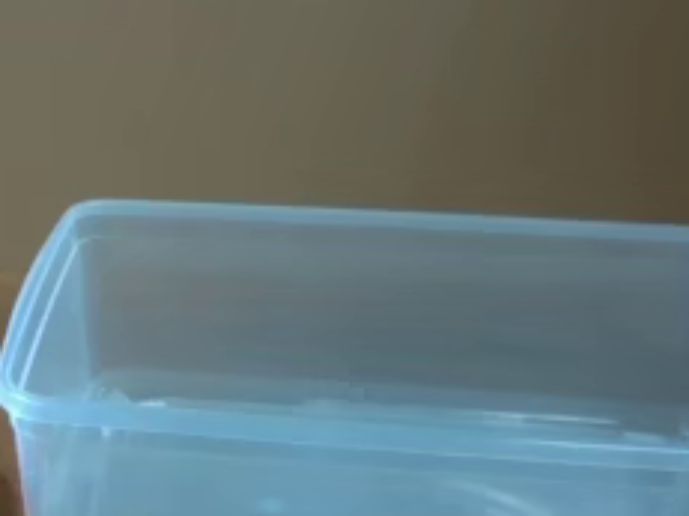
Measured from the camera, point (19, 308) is 12.9 inches away.
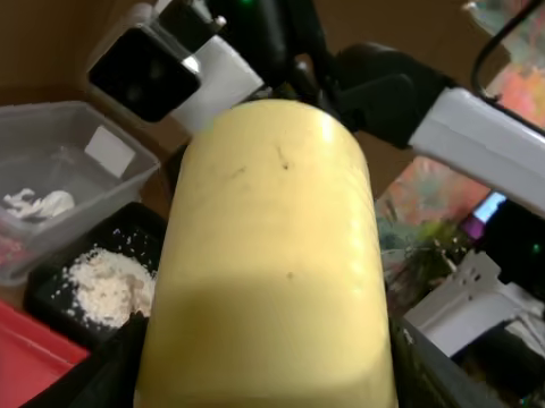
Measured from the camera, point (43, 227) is 15.2 inches away.
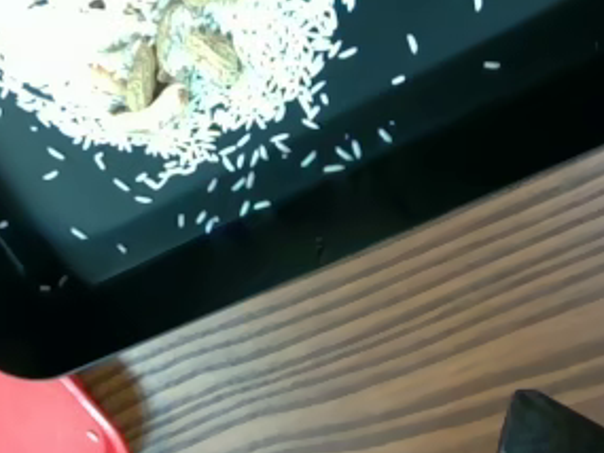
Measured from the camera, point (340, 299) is 10.8 inches away.
